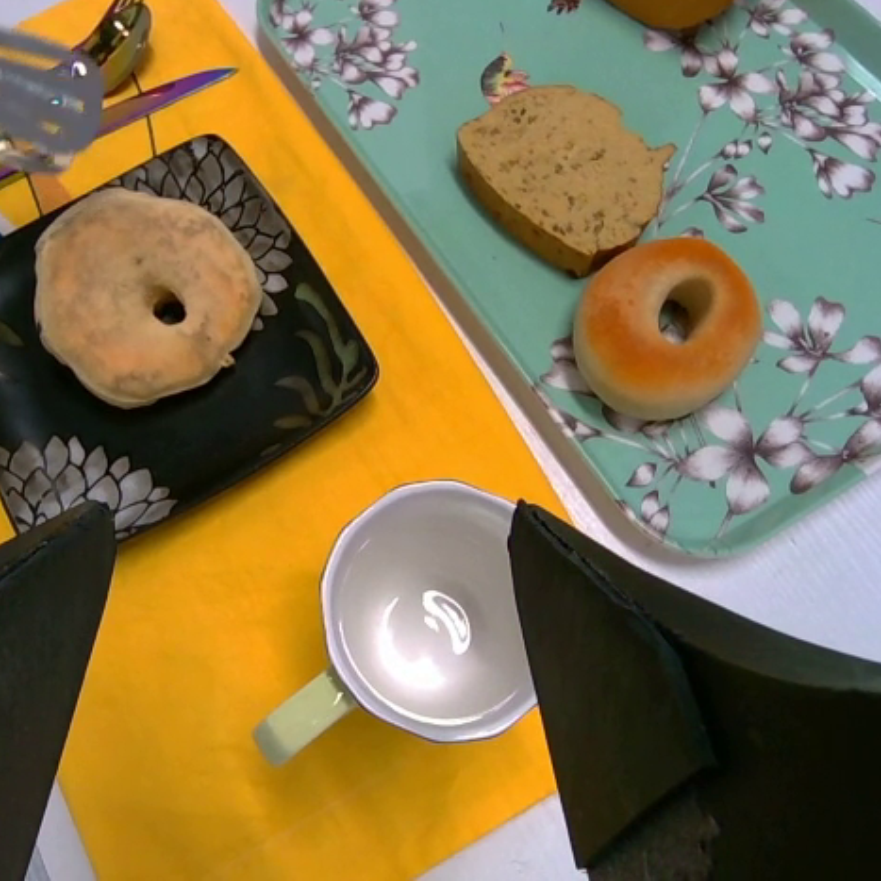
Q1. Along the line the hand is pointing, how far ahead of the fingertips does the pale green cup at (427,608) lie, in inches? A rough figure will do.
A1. About 3in.

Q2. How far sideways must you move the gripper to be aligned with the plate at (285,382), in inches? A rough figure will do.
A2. Left: 1in.

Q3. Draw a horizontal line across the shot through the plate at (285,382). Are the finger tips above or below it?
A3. Below.

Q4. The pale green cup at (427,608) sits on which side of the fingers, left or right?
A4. Right.

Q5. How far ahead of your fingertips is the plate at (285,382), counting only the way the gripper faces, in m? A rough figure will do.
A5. About 0.18m.

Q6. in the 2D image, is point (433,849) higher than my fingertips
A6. No.

